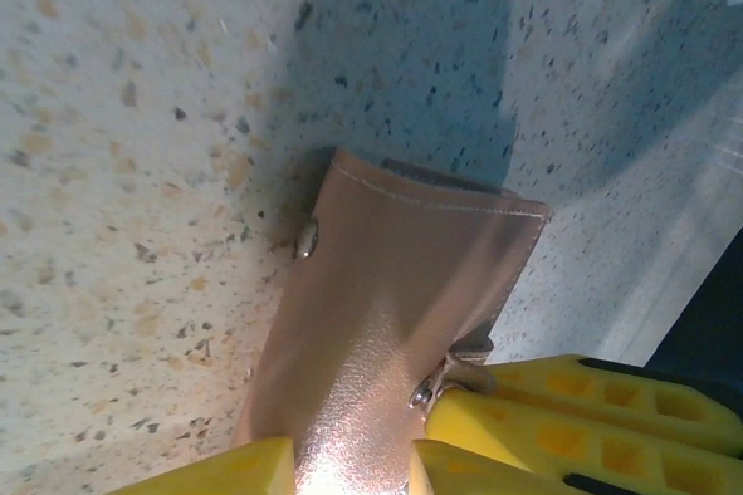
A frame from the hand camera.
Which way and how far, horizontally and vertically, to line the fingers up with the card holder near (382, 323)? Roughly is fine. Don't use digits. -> six millimetres to the right, twenty-four millimetres up
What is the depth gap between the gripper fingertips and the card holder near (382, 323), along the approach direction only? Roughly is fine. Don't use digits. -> twelve millimetres
